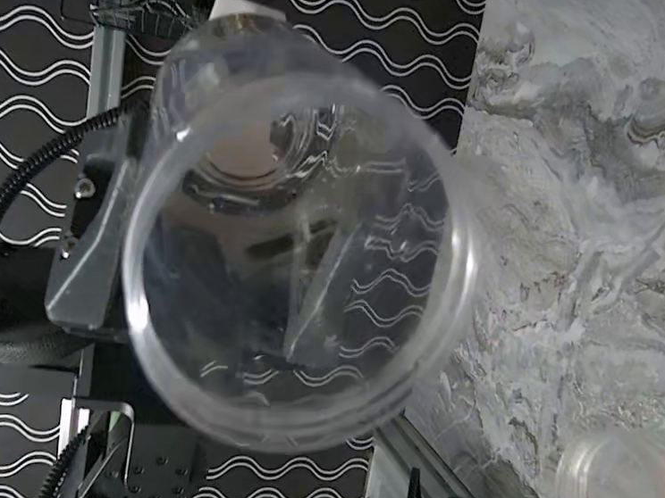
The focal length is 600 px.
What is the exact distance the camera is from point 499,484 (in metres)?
0.550

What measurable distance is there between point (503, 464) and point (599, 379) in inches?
5.42

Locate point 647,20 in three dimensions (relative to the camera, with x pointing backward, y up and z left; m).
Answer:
(-0.452, 0.153, -0.226)

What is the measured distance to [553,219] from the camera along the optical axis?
0.524m

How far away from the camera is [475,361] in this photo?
61.1 centimetres

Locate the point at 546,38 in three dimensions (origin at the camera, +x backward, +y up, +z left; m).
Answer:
(-0.564, 0.177, -0.192)

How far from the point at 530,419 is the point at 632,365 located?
0.390 feet

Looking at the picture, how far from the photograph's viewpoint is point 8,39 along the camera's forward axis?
578 mm

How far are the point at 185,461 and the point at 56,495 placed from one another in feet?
0.301

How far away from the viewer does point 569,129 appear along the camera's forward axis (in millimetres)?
516

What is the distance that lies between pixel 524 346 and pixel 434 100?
12.78 inches

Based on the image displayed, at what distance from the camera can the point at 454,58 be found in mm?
739

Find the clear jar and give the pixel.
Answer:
(298,269)

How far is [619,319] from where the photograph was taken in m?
0.443

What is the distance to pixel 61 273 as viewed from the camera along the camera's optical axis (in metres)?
0.226
